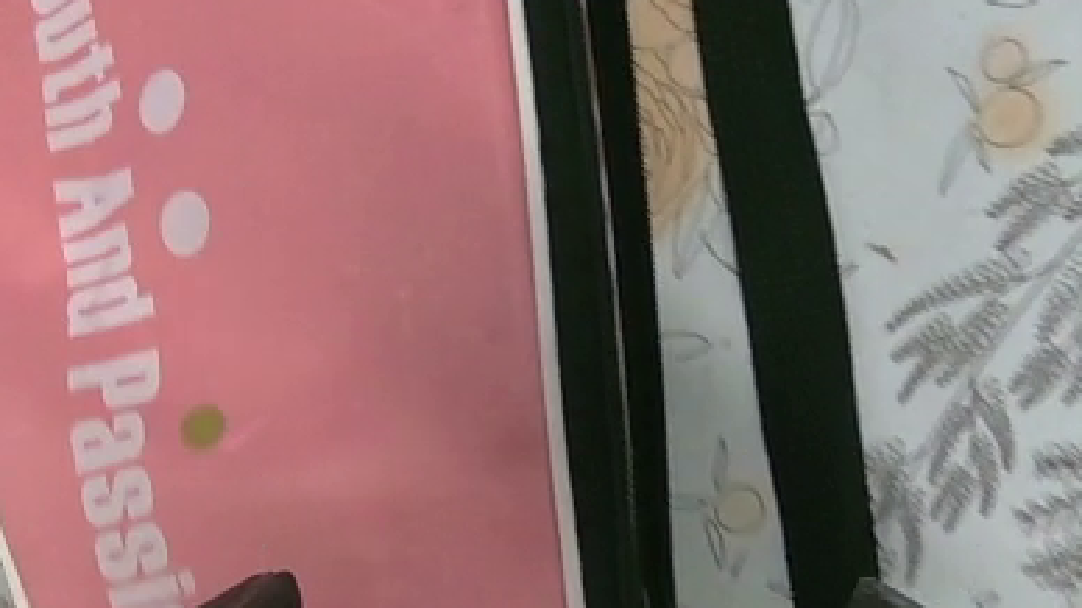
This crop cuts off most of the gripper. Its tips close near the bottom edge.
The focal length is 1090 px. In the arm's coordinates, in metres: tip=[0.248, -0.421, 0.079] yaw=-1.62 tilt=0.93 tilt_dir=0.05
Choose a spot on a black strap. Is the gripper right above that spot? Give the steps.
Black strap: pixel (776, 196)
Going straight down, the gripper lands at: (589, 594)
Gap right in the image ≈ 0.031 m
Gap up in the image ≈ 0.075 m
Image right, in the arm's axes = (cos(yaw), sin(yaw)) = (cos(-1.62), sin(-1.62)) = (-0.049, -0.999)
Image up, in the arm's axes = (-sin(yaw), cos(yaw)) = (0.999, -0.049)
Move = gap right * image right + gap up * image up = 0.031 * (-0.049, -0.999) + 0.075 * (0.999, -0.049) = (0.073, -0.035) m
Goal = tip + move = (0.248, -0.421) + (0.073, -0.035) = (0.321, -0.456) m
Length of the move = sqrt(0.073^2 + (-0.035)^2) = 0.081 m
Lined up (within 0.02 m)? 0.081 >= 0.02, so no
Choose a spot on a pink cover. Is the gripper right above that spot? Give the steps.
Pink cover: pixel (193, 93)
Going straight down, the gripper lands at: (589, 594)
Gap right in the image ≈ -0.076 m
Gap up in the image ≈ 0.090 m
Image right, in the arm's axes = (cos(yaw), sin(yaw)) = (cos(-1.62), sin(-1.62)) = (-0.049, -0.999)
Image up, in the arm's axes = (-sin(yaw), cos(yaw)) = (0.999, -0.049)
Move = gap right * image right + gap up * image up = -0.076 * (-0.049, -0.999) + 0.090 * (0.999, -0.049) = (0.094, 0.072) m
Goal = tip + move = (0.248, -0.421) + (0.094, 0.072) = (0.342, -0.349) m
Length of the move = sqrt(0.094^2 + 0.072^2) = 0.118 m
Lined up (within 0.02 m)? 0.118 >= 0.02, so no
